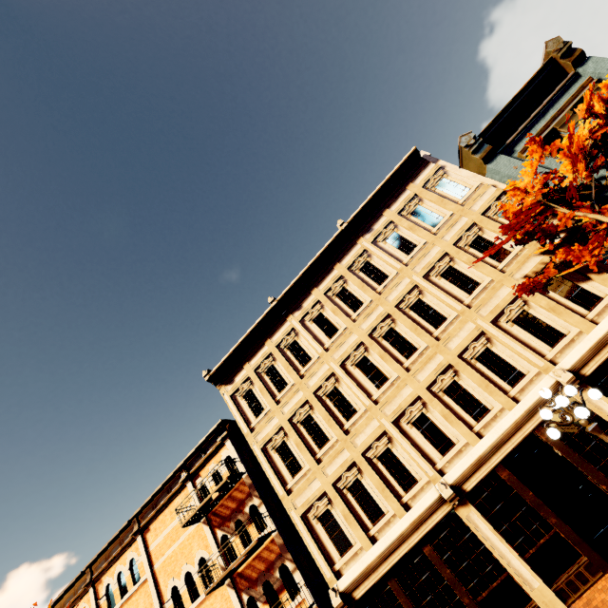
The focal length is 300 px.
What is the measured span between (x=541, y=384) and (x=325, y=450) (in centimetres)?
774

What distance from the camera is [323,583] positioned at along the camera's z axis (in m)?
12.4

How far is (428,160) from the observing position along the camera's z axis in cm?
1439

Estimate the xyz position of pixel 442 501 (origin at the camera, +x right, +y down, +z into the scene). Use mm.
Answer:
(4348, 6201, 9562)

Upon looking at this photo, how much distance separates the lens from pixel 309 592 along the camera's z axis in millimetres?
11328

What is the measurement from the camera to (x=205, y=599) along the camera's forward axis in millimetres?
13172

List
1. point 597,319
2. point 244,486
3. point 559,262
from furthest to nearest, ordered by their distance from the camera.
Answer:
point 244,486 → point 559,262 → point 597,319

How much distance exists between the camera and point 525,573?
8.38 metres

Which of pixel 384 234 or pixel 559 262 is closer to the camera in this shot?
pixel 559 262

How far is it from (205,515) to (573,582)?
13.6 metres

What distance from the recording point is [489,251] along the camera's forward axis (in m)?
9.88

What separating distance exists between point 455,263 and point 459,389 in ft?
16.1

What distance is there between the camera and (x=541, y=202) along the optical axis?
34.5 feet

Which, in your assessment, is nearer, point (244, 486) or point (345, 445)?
point (345, 445)

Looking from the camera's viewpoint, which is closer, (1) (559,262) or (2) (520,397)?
(2) (520,397)

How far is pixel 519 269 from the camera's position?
10.9 metres

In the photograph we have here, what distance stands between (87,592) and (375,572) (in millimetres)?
16641

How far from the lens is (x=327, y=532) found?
1105cm

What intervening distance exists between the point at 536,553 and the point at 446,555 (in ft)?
7.78

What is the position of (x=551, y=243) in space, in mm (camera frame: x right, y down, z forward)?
(7454, -1817, 9156)

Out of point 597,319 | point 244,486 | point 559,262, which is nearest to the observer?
point 597,319

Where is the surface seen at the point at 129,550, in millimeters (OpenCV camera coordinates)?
(-9099, 12867, 15867)

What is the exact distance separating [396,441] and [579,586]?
5414mm
